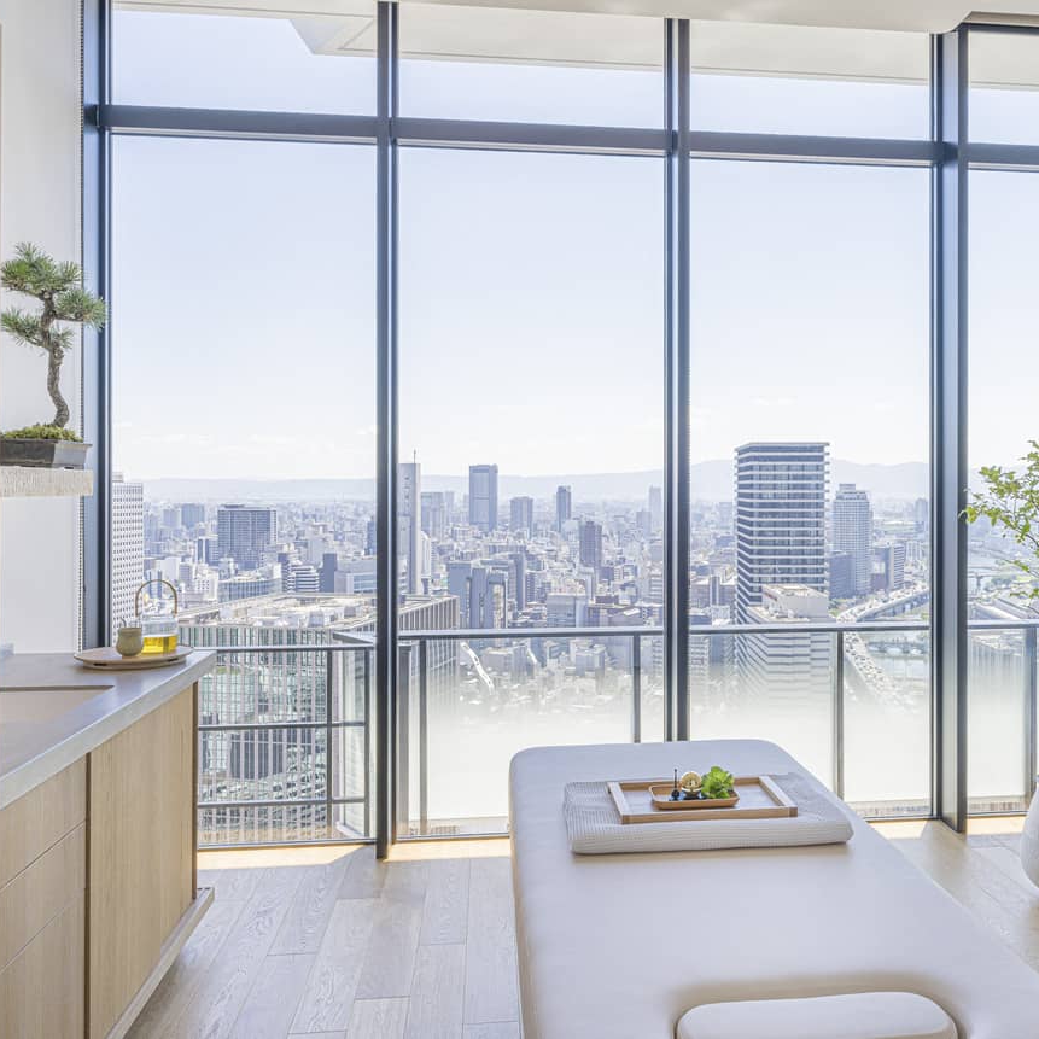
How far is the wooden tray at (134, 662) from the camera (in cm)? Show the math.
Edge pixels: (75, 659), (185, 659)
Real span ~ 29.1 cm
Span in the image = 185 - 75 = 110 px
Focal length ~ 980 px
Distance = focal length * real span / span in the image = 980 * 29.1 / 110 = 259.3 cm
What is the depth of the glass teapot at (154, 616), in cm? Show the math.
Edge pixels: (157, 577), (157, 655)
Real span ~ 29.1 cm
Span in the image = 655 - 577 = 78 px
Distance = focal length * real span / span in the image = 980 * 29.1 / 78 = 365.6 cm
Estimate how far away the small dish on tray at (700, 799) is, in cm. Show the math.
Edge pixels: (650, 798), (739, 798)
Real span ~ 21.0 cm
Span in the image = 739 - 650 = 89 px
Distance = focal length * real span / span in the image = 980 * 21.0 / 89 = 231.2 cm
